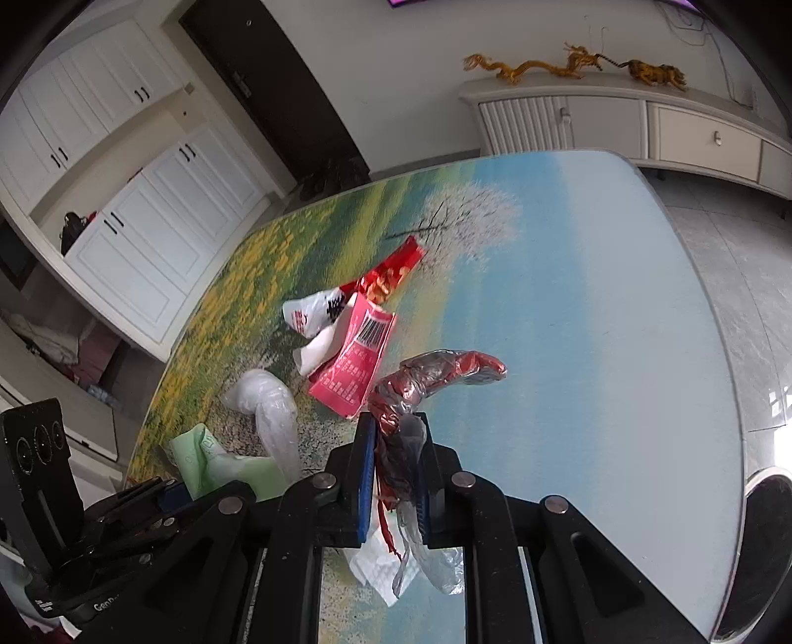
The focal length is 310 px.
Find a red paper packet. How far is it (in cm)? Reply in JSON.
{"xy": [342, 381], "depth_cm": 17.2}
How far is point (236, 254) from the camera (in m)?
0.444
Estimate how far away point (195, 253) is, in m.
1.621
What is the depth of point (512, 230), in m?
0.208
